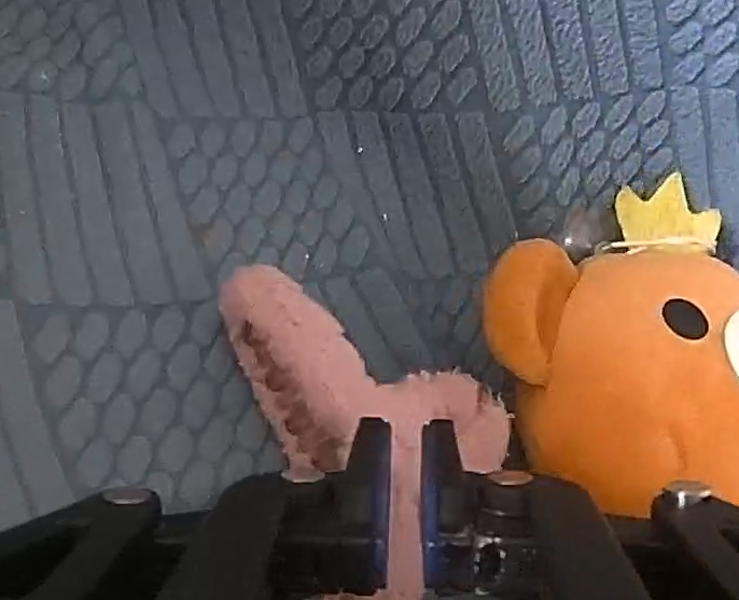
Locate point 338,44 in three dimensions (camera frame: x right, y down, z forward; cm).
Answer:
(-1.1, -8.6, 26.5)

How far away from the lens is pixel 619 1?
25.3cm

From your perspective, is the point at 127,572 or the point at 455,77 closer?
the point at 127,572

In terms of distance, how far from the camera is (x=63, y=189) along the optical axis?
0.203 m

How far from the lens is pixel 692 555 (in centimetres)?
8.2

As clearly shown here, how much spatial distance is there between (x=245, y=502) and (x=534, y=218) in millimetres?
208

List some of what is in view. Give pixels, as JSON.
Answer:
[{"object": "pink plush strip", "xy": [336, 393]}]

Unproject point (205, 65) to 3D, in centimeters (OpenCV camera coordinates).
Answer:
(-5.2, -7.3, 24.2)

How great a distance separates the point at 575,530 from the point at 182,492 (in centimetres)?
12.7

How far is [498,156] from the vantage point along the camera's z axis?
0.278 meters

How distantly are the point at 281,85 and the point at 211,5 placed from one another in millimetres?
35

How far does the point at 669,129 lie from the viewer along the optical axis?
0.270 metres

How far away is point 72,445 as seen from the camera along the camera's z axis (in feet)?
0.599

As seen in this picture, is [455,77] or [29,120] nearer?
[29,120]

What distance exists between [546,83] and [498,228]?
0.054 metres

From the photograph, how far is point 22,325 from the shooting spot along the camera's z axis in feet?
0.607

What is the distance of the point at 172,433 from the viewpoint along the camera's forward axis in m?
0.198

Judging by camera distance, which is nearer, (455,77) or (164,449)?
(164,449)
